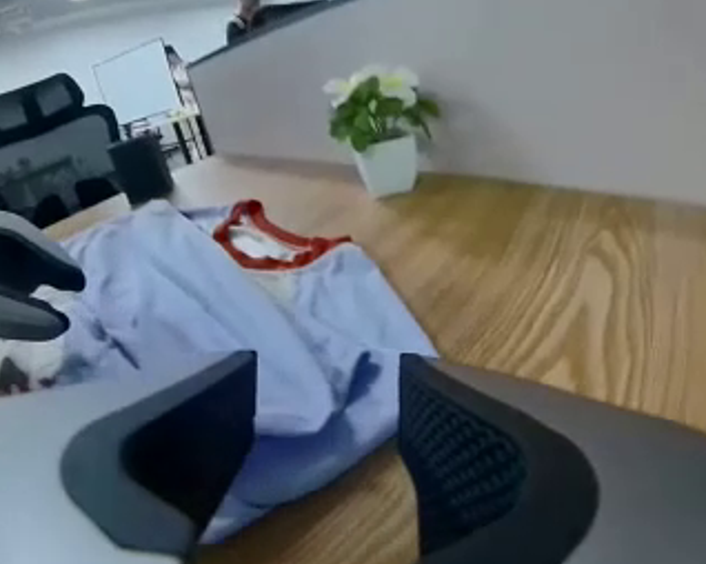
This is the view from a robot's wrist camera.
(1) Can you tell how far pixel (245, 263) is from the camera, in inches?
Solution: 12.1 inches
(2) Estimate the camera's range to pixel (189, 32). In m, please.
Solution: 4.318 metres
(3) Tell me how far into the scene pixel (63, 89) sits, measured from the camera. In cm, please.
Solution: 78.4 centimetres
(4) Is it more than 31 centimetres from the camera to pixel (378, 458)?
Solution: nope
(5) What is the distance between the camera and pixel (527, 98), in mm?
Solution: 284 millimetres
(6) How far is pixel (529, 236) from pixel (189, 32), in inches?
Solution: 257.0 inches
